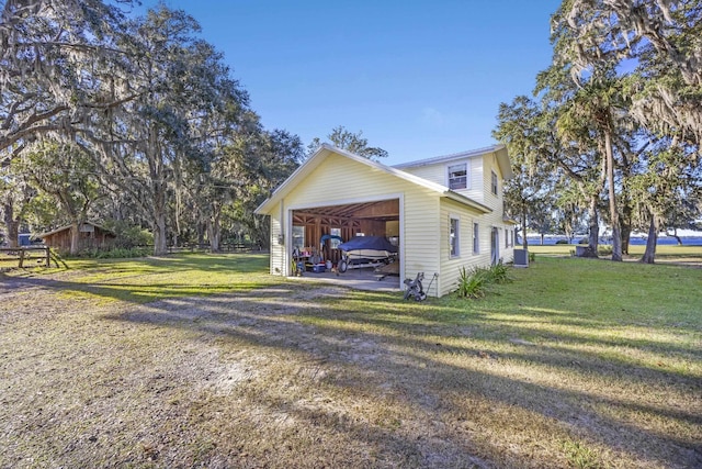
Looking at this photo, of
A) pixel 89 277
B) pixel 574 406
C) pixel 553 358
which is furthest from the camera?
pixel 89 277

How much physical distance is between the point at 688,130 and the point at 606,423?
17908 millimetres

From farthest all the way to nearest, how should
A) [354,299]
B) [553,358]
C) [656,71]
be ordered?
[656,71] > [354,299] > [553,358]

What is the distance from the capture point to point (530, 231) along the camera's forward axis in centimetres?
5306

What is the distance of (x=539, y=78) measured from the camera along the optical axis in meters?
19.5

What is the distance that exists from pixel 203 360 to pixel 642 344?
6218 mm

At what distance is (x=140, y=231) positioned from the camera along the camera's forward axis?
28.1 m

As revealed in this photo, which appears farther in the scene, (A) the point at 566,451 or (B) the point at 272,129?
(B) the point at 272,129

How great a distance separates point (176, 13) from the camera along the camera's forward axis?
17141 millimetres

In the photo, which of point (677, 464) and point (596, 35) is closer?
point (677, 464)

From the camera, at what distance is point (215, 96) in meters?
15.8

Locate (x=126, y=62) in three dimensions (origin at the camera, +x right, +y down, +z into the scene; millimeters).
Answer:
(-8354, -6414, 11609)

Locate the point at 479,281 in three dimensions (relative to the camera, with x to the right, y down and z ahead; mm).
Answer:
(3405, 1246, 8234)

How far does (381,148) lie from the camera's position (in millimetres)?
35500

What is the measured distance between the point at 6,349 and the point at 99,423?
330cm

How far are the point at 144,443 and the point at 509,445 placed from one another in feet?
9.36

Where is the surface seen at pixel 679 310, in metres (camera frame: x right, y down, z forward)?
(6.93, 1.60, 6.58)

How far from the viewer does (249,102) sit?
20938 mm

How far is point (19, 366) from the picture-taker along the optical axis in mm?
3910

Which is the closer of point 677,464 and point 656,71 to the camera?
point 677,464

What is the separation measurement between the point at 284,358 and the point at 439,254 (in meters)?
5.09

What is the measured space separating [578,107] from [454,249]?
13.6 meters

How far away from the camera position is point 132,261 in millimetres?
18297
